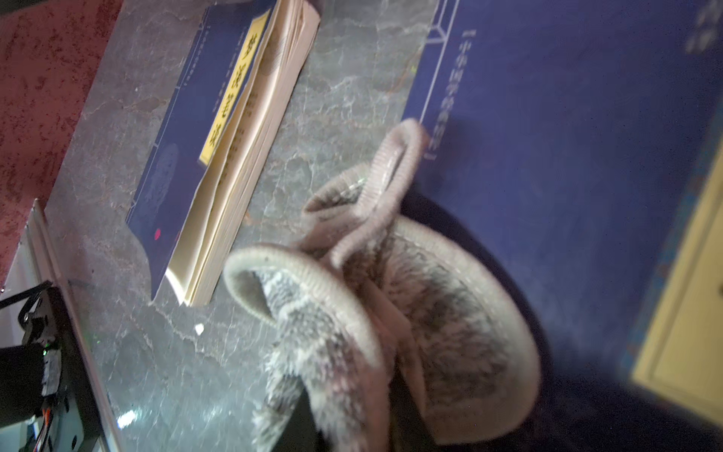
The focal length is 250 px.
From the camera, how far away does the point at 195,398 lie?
0.162m

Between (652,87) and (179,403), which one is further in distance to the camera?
(179,403)

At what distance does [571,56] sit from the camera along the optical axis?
0.296ft

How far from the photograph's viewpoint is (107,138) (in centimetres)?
30.3

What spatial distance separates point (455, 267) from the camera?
81 mm

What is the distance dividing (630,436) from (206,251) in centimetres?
19.7

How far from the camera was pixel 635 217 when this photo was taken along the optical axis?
7.7 centimetres

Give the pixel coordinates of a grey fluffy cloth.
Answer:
(391, 313)

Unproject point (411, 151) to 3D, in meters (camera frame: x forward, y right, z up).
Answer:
(0.083, 0.018, 0.022)

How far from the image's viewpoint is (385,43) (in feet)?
0.434

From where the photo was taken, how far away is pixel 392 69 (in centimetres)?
12.8

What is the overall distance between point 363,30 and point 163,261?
203 millimetres

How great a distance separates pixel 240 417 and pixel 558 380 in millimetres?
154

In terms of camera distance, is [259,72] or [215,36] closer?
[259,72]

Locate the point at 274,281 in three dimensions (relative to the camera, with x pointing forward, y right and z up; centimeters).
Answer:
(8.1, -2.6, -1.7)

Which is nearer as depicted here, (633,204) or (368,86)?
(633,204)

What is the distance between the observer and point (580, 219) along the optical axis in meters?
0.083

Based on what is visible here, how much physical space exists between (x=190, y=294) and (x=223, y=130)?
99 millimetres
